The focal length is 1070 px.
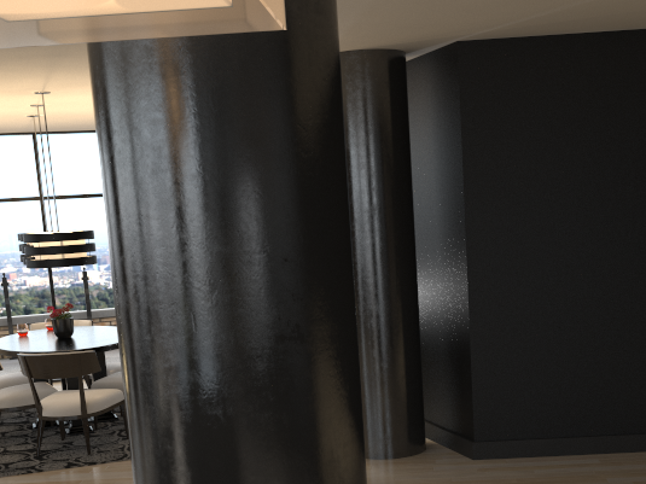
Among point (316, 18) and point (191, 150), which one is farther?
point (316, 18)

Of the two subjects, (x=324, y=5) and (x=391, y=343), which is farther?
(x=391, y=343)

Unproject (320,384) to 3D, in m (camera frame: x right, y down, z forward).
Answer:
(-0.01, 0.47, 3.50)

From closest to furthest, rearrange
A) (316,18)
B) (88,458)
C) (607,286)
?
(316,18) < (607,286) < (88,458)

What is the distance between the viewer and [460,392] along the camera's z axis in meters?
7.27

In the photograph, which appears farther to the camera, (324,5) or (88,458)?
(88,458)

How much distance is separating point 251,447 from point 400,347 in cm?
400

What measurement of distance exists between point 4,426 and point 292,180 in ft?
22.5

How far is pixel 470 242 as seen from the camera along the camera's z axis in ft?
23.1

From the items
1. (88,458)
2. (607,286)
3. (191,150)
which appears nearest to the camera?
(191,150)

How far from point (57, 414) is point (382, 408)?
2.54 metres

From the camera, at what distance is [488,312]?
7052 millimetres

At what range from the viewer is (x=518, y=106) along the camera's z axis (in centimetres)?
699

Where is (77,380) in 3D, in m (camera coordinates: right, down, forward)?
(-2.03, 1.15, 8.88)

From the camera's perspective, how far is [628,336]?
6.97 meters

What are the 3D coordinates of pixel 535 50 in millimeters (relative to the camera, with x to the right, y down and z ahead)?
(1352, -1203, 6972)

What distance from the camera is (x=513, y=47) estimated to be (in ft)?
22.9

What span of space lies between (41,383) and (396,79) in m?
4.02

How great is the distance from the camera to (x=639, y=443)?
6.97 metres

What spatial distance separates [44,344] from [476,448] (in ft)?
12.8

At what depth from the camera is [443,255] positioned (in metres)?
7.42

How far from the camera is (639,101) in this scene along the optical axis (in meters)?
6.92

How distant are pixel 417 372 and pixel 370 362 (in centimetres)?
36
